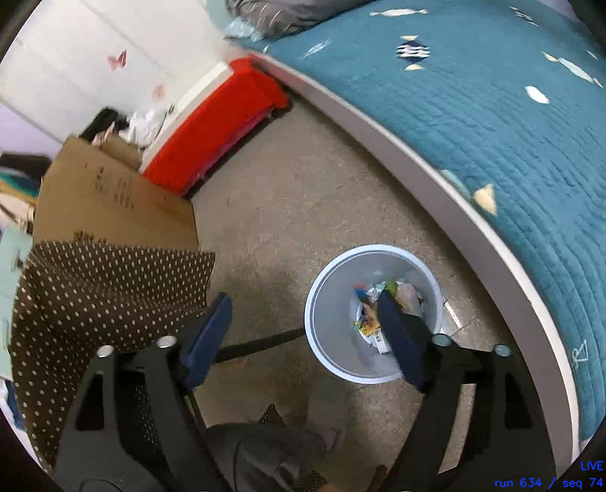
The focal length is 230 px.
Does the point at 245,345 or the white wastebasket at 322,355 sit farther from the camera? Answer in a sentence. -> Measured from the camera, the farther of the point at 245,345 and the white wastebasket at 322,355 is the point at 245,345.
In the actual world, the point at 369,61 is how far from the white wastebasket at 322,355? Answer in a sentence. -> The segment joining the point at 369,61 and the white wastebasket at 322,355 has a length of 0.557 meters.
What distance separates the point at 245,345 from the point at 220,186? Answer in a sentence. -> The real-world distance between the point at 245,345 and the point at 220,186 is approximately 0.895 meters.
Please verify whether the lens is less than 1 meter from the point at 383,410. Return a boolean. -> True
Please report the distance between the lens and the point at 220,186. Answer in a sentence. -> From the lens, the point at 220,186 is about 1.127 meters away.
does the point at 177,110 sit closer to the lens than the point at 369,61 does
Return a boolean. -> False
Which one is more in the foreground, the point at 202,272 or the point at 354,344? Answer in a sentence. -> Depth-wise, of the point at 202,272 and the point at 354,344, the nearer is the point at 202,272.
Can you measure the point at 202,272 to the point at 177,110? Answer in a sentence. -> The point at 202,272 and the point at 177,110 sit about 1.024 meters from each other.
